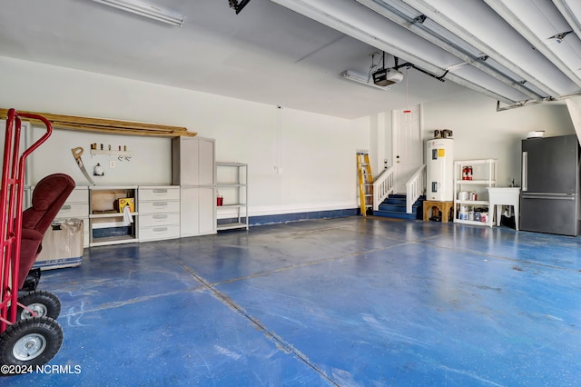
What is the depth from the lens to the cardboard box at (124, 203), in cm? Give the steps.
Edges: (113, 205), (134, 205)
Actual size across the line of sight ≈ 37.9 cm
Size in the image = 134 - 113 = 21 px
Focal length ≈ 290 px
Distance = focal length · actual size / size in the image = 290 · 37.9 / 21 = 523.4 cm
